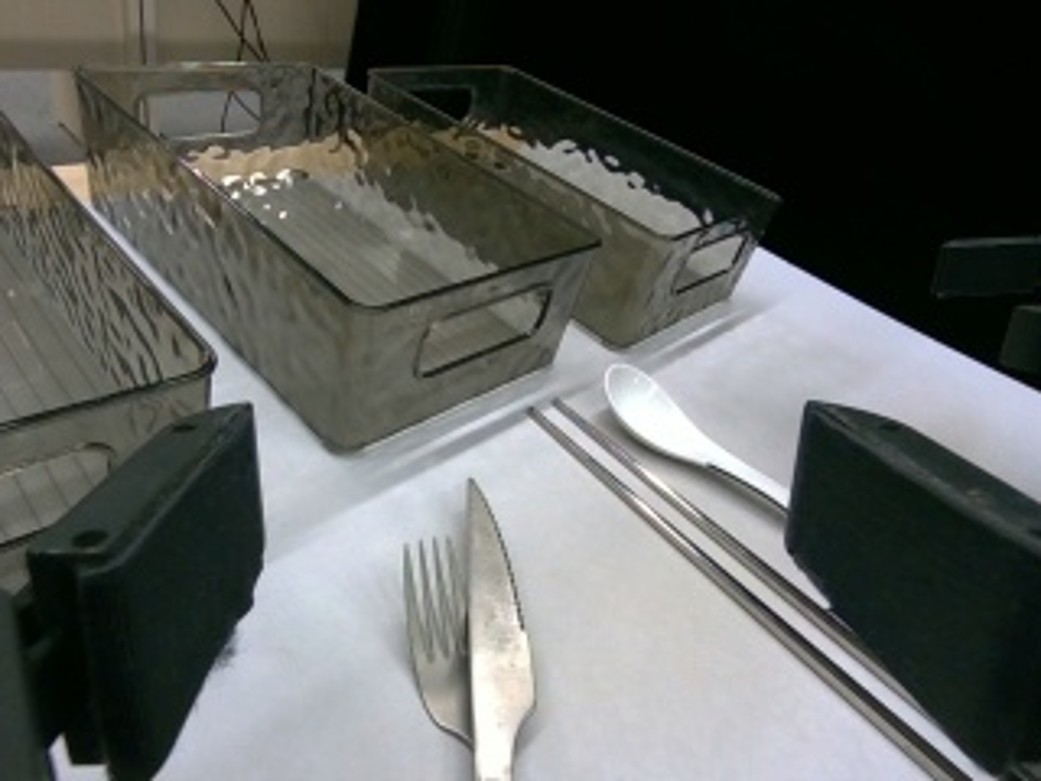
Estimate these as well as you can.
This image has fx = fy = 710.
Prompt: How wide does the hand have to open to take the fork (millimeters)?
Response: 19

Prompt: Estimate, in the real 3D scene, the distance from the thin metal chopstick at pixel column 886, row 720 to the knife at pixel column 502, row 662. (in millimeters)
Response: 149

